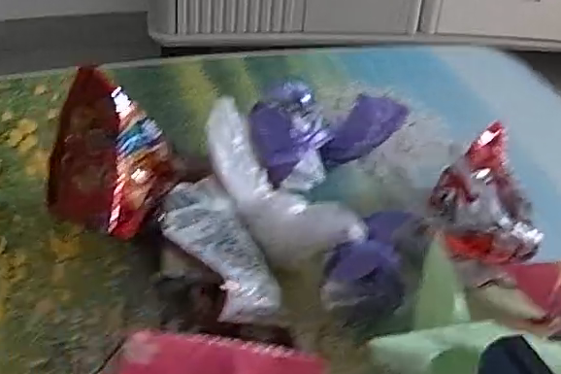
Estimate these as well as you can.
Prompt: From the red snack bag at [111, 161], how far is the white plastic wrapper at [294, 231] in inches? Roughly is fine. Digits only.
Response: 4

Prompt: narrower than 3.6 in, the red snack bag at [111, 161]? (yes/no)
Response: Yes

Prompt: Estimate how far from the lens the red snack bag at [111, 161] is. Measure in inches. Roughly is fine. Digits only.
Response: 11

